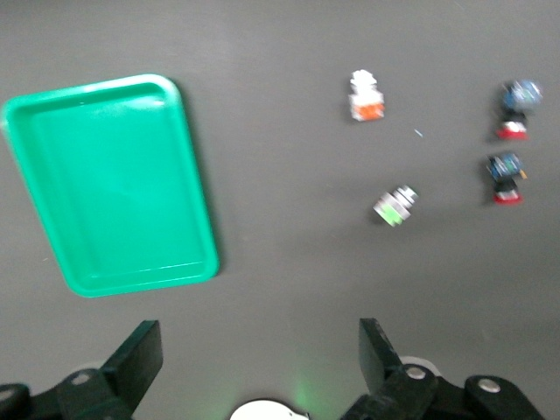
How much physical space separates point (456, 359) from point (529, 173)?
0.368 meters

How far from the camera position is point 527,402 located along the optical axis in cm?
9.1

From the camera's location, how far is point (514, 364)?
0.652 metres

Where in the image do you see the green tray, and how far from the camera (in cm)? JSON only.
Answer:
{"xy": [109, 185], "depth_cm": 54.7}

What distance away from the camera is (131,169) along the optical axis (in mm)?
540

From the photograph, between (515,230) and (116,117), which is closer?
(116,117)

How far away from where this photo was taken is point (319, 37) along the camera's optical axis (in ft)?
1.576

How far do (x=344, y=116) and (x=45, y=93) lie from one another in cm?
44.0

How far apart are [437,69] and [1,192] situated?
28.07 inches

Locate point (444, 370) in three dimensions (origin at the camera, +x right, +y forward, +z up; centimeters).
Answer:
(31.6, 65.8, -30.7)

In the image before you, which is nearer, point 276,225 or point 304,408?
point 276,225

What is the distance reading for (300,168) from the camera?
0.539 metres

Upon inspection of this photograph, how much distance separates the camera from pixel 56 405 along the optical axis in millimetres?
99

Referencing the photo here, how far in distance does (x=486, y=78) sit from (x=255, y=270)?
47.0 centimetres

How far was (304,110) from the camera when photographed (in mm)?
512

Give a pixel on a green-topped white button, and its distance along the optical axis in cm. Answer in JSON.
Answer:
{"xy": [395, 206], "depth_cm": 52.9}

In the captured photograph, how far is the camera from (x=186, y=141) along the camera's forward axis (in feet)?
1.630

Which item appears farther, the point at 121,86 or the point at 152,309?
the point at 152,309

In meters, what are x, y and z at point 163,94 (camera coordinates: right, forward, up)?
(-0.177, 0.501, 0.177)
